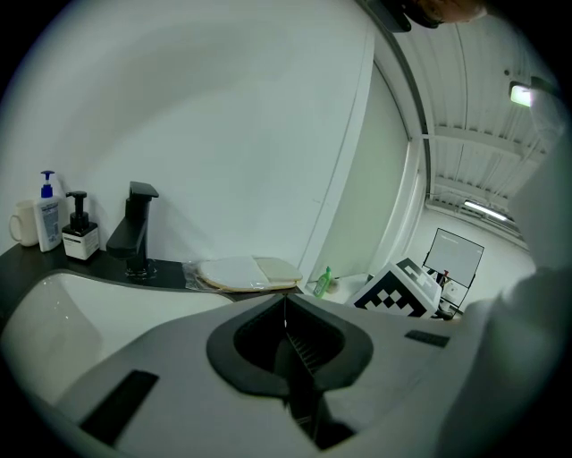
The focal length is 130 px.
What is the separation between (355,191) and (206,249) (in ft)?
3.137

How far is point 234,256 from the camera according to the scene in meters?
0.379

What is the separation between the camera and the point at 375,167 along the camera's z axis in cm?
97.7

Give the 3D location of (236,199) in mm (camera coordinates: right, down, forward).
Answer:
(-128, -76, 332)

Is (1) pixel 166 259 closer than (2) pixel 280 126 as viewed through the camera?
Yes

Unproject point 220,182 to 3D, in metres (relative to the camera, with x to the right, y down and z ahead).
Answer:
(-0.158, -0.112, 0.297)

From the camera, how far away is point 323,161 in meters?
0.443

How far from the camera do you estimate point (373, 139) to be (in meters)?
0.845

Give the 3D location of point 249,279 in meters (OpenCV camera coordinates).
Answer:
(-0.090, 0.128, 0.318)

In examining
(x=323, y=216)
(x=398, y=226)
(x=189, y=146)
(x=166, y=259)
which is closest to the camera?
(x=189, y=146)

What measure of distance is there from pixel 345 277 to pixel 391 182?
3.956 ft

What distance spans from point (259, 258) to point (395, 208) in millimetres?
1987

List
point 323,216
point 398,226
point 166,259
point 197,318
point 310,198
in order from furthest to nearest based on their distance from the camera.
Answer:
point 398,226 → point 323,216 → point 310,198 → point 166,259 → point 197,318

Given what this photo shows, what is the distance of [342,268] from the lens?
1189 millimetres

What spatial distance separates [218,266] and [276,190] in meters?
0.264

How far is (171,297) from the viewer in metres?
0.216

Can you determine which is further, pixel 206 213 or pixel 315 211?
pixel 315 211

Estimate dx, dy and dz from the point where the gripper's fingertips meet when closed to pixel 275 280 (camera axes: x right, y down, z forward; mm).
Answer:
(-36, 89, 244)

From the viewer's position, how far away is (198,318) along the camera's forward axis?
0.198 ft

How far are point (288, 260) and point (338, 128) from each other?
548 millimetres

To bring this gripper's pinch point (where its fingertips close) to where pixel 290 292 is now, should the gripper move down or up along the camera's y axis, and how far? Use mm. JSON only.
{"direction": "down", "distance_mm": 133}

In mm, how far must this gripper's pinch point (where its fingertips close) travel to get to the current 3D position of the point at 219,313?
64

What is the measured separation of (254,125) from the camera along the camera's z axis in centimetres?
28.9

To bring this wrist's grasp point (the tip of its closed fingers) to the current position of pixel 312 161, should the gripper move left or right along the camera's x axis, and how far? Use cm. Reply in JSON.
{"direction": "right", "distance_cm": 7.9}

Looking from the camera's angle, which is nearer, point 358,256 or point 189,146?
point 189,146

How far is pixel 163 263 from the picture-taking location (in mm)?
261

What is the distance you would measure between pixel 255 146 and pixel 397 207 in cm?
202.5
